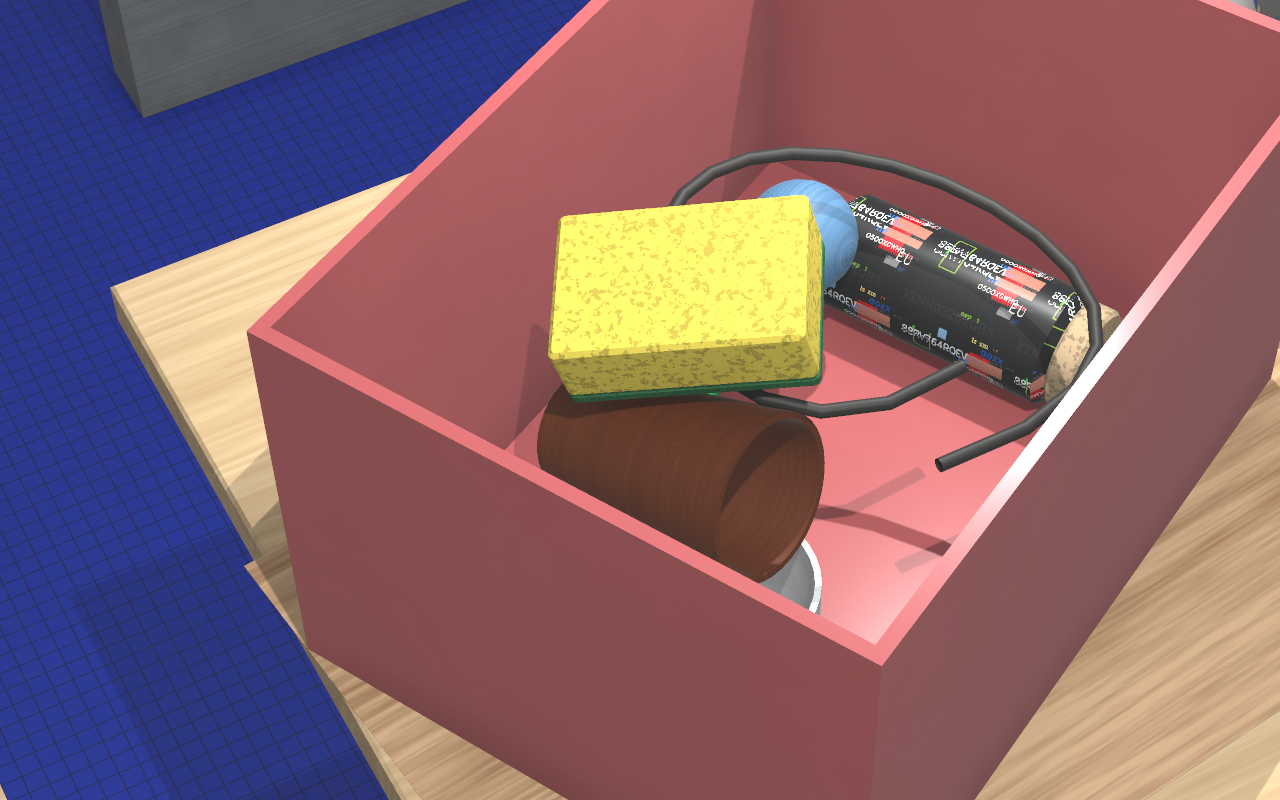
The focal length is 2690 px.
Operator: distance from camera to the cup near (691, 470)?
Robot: I'd say 1.12 m.
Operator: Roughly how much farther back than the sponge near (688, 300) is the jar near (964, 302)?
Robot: Looks like 0.20 m.
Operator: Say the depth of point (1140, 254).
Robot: I'd say 1.34 m.
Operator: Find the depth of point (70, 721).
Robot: The depth is 2.21 m.
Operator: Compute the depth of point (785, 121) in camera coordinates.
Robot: Somewhere near 1.43 m.
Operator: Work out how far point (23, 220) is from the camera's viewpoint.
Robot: It's roughly 2.59 m from the lens.
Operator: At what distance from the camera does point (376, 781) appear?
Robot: Somewhere near 2.16 m.
